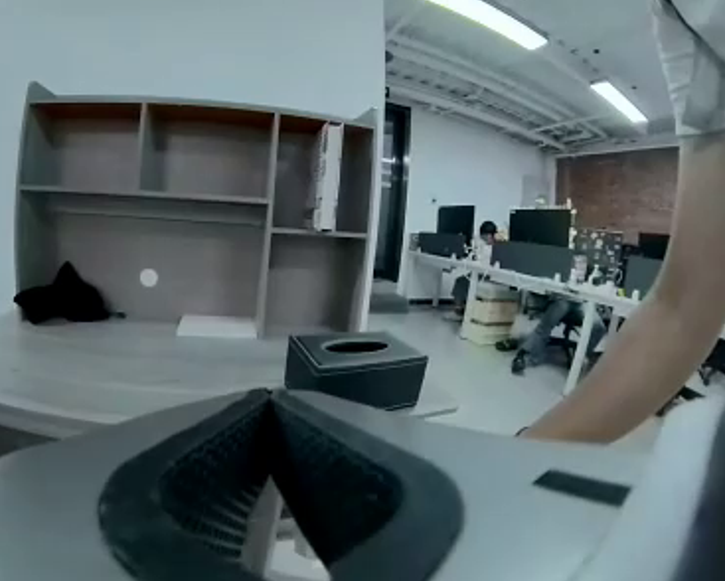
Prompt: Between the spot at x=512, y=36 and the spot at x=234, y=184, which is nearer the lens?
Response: The spot at x=234, y=184 is in front.

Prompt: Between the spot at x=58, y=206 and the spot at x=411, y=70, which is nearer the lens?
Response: The spot at x=58, y=206 is in front.

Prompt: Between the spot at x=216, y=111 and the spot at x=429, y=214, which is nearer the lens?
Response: The spot at x=216, y=111 is in front.

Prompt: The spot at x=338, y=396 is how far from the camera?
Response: The depth is 443 mm.

